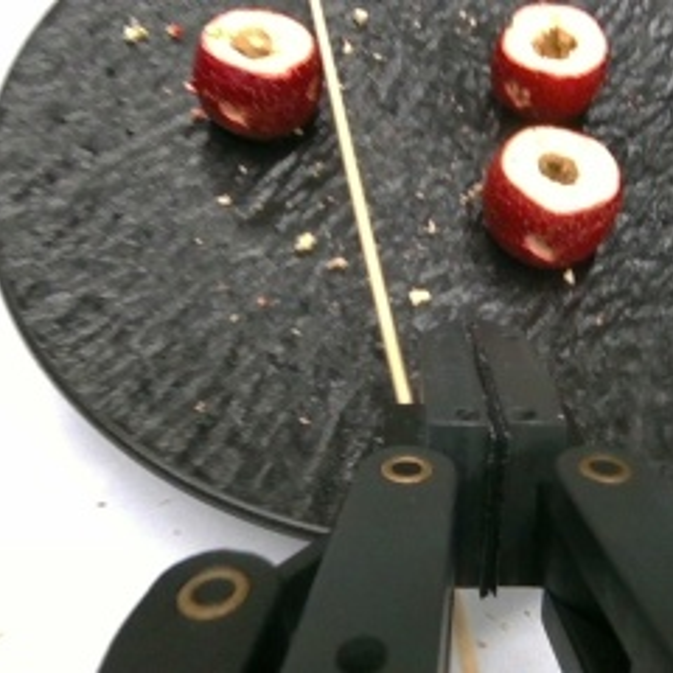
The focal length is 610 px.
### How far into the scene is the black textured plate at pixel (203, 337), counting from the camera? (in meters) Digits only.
0.124

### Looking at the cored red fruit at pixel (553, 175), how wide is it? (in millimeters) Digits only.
29

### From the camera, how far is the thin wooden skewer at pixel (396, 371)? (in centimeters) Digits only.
12.6

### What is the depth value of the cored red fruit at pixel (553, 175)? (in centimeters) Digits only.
13.8

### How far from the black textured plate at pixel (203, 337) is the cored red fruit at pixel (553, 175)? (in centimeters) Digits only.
8.5

